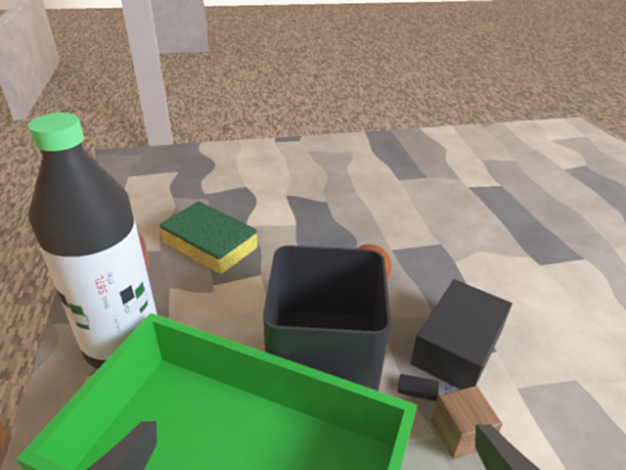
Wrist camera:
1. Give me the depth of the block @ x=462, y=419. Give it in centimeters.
Estimated at 35.7 centimetres.
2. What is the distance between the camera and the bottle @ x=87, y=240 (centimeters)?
About 34.1 centimetres.
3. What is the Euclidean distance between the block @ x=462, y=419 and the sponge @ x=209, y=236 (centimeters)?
It comes to 31.1 centimetres.
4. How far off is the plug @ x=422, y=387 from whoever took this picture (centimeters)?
It's about 40.9 centimetres away.
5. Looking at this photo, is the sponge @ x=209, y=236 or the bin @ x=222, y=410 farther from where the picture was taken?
Farther: the sponge
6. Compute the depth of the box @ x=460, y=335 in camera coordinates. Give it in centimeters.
I'd say 41.4 centimetres.
